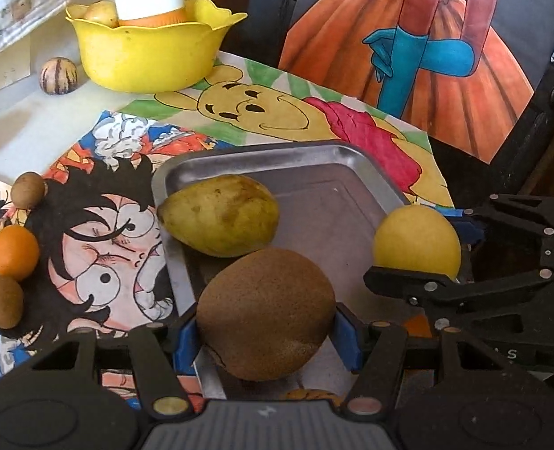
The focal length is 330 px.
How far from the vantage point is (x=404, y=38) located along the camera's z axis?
586mm

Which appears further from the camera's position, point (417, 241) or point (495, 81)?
point (495, 81)

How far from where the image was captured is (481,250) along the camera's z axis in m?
0.884

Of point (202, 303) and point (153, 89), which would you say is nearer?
point (202, 303)

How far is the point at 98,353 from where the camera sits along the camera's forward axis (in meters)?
0.080

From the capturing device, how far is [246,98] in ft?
1.319

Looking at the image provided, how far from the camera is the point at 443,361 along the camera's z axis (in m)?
0.073

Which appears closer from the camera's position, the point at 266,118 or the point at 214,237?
the point at 214,237

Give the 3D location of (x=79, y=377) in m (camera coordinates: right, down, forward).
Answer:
(-0.045, 0.035, 0.060)

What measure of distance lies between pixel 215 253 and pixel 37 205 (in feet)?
0.484

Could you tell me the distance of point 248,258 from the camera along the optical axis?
138mm

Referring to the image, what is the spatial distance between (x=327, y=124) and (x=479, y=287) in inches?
12.28

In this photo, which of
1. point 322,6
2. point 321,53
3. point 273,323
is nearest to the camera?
point 273,323

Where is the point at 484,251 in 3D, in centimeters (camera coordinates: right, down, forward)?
(63.6, 7.7, 86.5)

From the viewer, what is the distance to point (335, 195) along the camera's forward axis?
0.929ft

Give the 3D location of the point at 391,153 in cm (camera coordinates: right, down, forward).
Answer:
(14.3, -9.0, 38.9)

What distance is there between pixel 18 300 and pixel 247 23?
27.19 inches

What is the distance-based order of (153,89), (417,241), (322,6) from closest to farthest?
1. (417,241)
2. (153,89)
3. (322,6)

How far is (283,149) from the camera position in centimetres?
29.2

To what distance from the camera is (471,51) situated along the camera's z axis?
0.564 meters

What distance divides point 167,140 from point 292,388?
230 mm

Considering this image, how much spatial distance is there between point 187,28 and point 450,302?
309mm

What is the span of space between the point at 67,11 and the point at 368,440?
0.448 metres
